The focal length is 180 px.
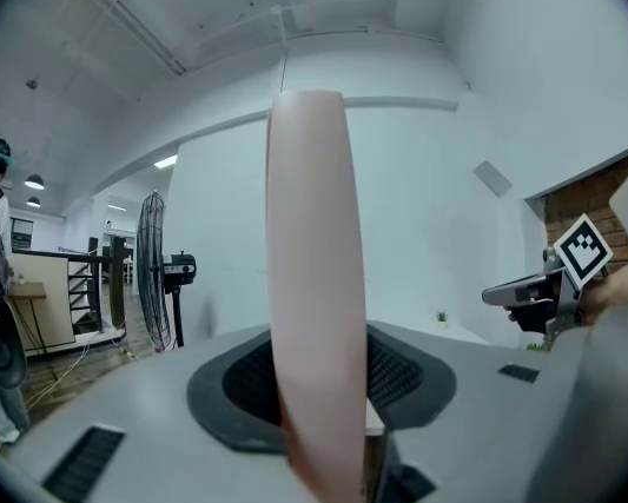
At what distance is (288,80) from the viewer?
983mm

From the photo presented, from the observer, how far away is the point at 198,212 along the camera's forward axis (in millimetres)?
1117

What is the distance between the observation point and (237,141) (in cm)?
108.8

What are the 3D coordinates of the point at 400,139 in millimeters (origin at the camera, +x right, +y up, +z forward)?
(513, 658, 869)

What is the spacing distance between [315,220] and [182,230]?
1449mm

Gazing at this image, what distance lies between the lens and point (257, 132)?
1.058 meters

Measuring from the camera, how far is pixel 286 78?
987mm

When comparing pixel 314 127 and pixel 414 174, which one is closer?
pixel 314 127

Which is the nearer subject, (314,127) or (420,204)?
(314,127)

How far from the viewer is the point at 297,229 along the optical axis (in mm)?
87

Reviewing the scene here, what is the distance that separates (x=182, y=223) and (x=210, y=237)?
0.330 metres

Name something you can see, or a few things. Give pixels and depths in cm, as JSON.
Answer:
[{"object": "folder", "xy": [316, 290], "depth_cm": 8.6}]

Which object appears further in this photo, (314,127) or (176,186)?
(176,186)

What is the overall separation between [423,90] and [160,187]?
2.820 meters

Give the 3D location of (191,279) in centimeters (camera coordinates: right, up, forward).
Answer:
(-62.1, -15.3, 80.2)

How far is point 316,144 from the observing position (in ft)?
0.287

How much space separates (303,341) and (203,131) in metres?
1.720

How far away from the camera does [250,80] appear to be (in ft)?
3.503
